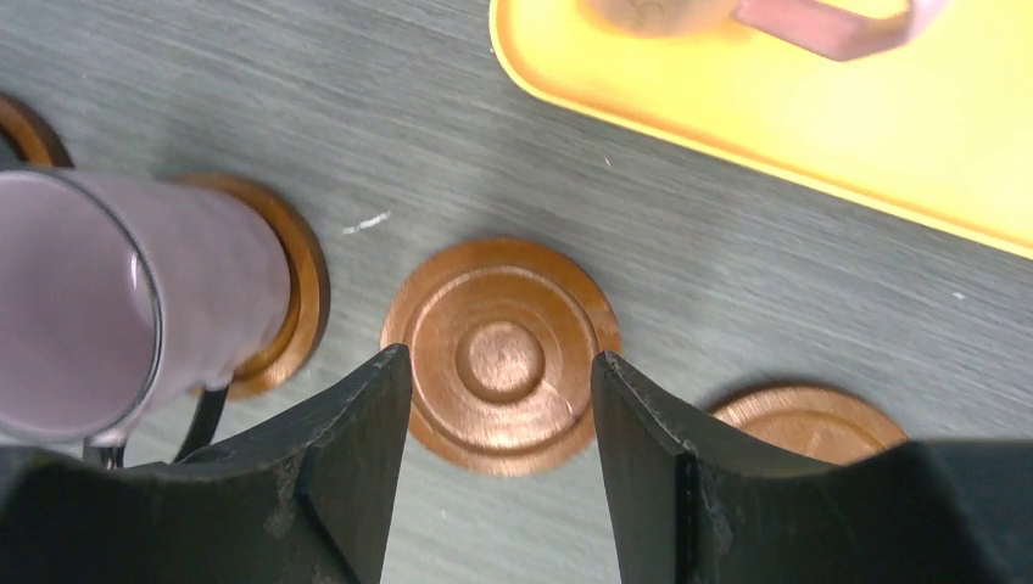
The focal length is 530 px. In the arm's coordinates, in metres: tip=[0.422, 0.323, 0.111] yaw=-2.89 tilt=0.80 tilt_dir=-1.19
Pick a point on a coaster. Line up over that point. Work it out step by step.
Coaster: pixel (500, 315)
Going straight down, the gripper lands at: (527, 324)
Gap right in the image ≈ -0.013 m
Gap up in the image ≈ 0.003 m
Image right, in the arm's axes = (cos(yaw), sin(yaw)) = (cos(-2.89), sin(-2.89)) = (-0.969, -0.249)
Image up, in the arm's axes = (-sin(yaw), cos(yaw)) = (0.249, -0.969)
Move = gap right · image right + gap up · image up = -0.013 · (-0.969, -0.249) + 0.003 · (0.249, -0.969) = (0.013, 0.000) m
New position = tip + move = (0.422, 0.323) + (0.013, 0.000) = (0.435, 0.323) m
Length of the move = √(0.013² + 0.000²) = 0.013 m
Lined up before moving (within 0.02 m)? 0.013 < 0.02, so yes
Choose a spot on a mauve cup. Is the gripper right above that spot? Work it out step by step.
Mauve cup: pixel (169, 267)
Going straight down, the gripper lands at: (527, 324)
Gap right in the image ≈ -0.106 m
Gap up in the image ≈ 0.027 m
Image right, in the arm's axes = (cos(yaw), sin(yaw)) = (cos(-2.89), sin(-2.89)) = (-0.969, -0.249)
Image up, in the arm's axes = (-sin(yaw), cos(yaw)) = (0.249, -0.969)
Move = gap right · image right + gap up · image up = -0.106 · (-0.969, -0.249) + 0.027 · (0.249, -0.969) = (0.109, 0.000) m
New position = tip + move = (0.422, 0.323) + (0.109, 0.000) = (0.531, 0.323) m
Length of the move = √(0.109² + 0.000²) = 0.109 m
Lined up (within 0.02 m)? 0.109 ≥ 0.02, so no
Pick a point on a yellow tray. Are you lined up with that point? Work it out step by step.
Yellow tray: pixel (894, 128)
Going straight down, the gripper lands at: (527, 324)
Gap right in the image ≈ 0.147 m
Gap up in the image ≈ 0.080 m
Image right, in the arm's axes = (cos(yaw), sin(yaw)) = (cos(-2.89), sin(-2.89)) = (-0.969, -0.249)
Image up, in the arm's axes = (-sin(yaw), cos(yaw)) = (0.249, -0.969)
Move = gap right · image right + gap up · image up = 0.147 · (-0.969, -0.249) + 0.080 · (0.249, -0.969) = (-0.123, -0.114) m
New position = tip + move = (0.422, 0.323) + (-0.123, -0.114) = (0.299, 0.209) m
Length of the move = √((-0.123)² + (-0.114)²) = 0.168 m
Lined up (within 0.02 m)? 0.168 ≥ 0.02, so no
